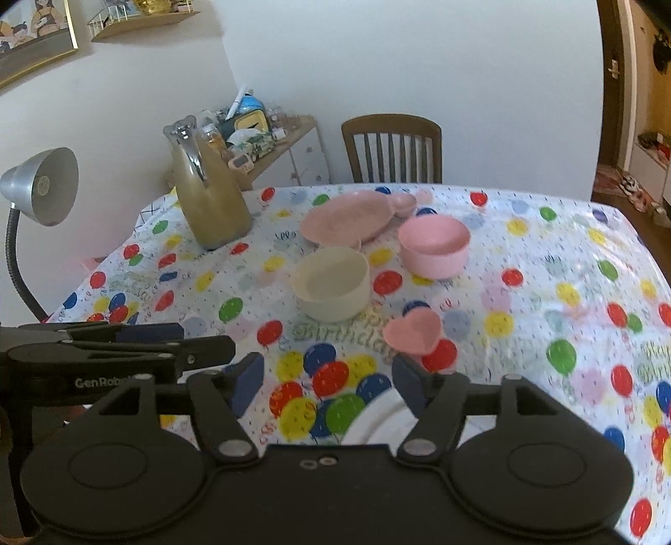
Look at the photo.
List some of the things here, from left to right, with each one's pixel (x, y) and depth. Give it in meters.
beige thermal jug: [213, 205]; 0.613 m
white cabinet: [299, 159]; 1.169 m
cream bowl: [329, 284]; 0.474 m
pink oval plate: [352, 219]; 0.629 m
white plate: [387, 419]; 0.299 m
pink heart-shaped bowl: [418, 333]; 0.397 m
wooden chair: [419, 139]; 1.138 m
pink round bowl: [433, 246]; 0.491 m

